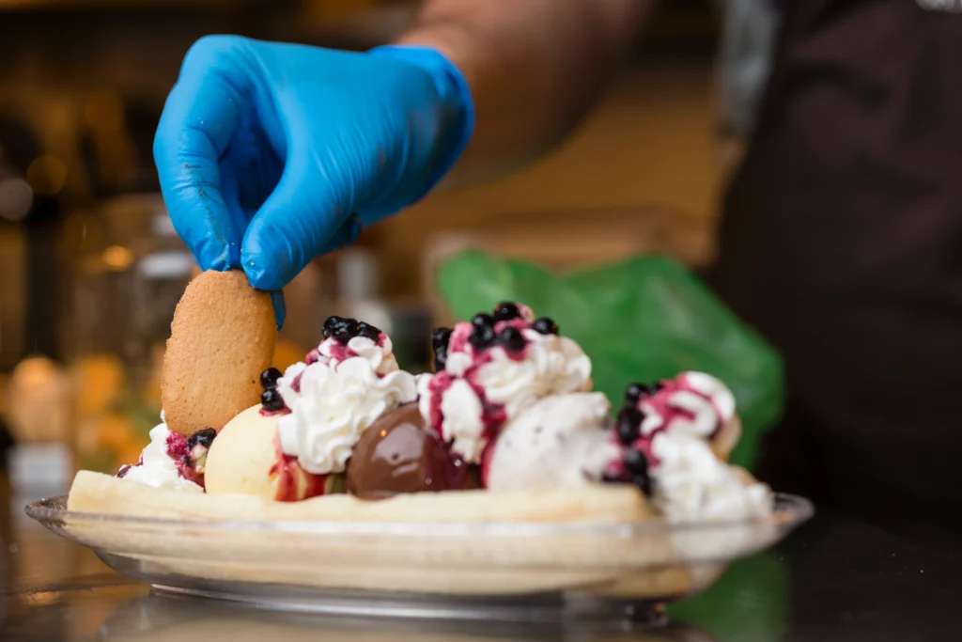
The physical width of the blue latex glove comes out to 82 mm.
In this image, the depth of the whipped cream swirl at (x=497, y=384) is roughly 457 mm.
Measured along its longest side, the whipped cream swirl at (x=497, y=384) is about 49 mm.
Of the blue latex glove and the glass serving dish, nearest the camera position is the glass serving dish.
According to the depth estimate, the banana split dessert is 460 mm from the camera.
